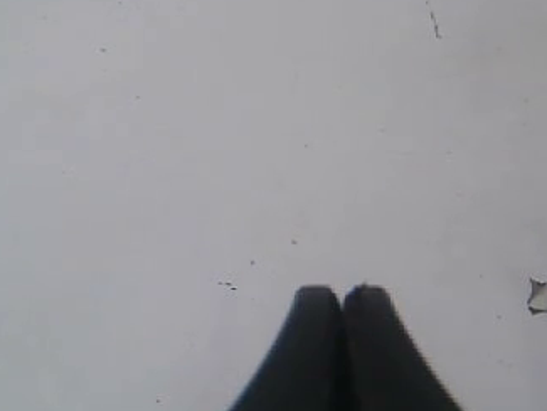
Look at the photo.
Next, the distance between point (159, 39) and point (320, 170). (in cm) A rough figure will do. Answer: 16 cm
Report the depth value at point (426, 5). (in cm) A rough figure will do. Answer: 51 cm
I'm trying to figure out if point (66, 100) or point (472, 351) is closer to the camera. Which? Answer: point (472, 351)
